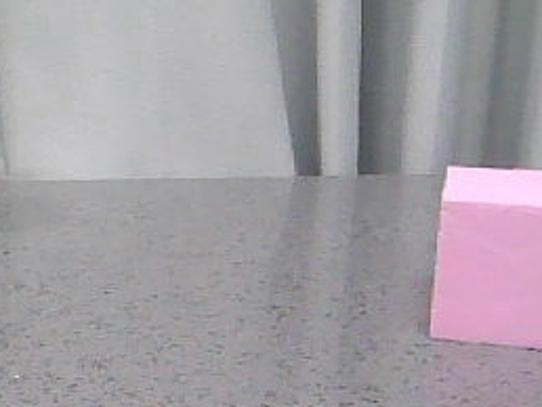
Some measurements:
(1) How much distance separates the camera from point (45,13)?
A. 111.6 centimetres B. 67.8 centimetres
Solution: B.
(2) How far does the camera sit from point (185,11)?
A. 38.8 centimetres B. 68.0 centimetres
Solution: B.
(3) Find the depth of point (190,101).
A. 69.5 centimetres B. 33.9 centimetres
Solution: A.
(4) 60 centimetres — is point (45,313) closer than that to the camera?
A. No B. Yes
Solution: B.
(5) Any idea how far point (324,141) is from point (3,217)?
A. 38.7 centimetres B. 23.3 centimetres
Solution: B.
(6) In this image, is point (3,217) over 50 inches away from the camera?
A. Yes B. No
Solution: B.
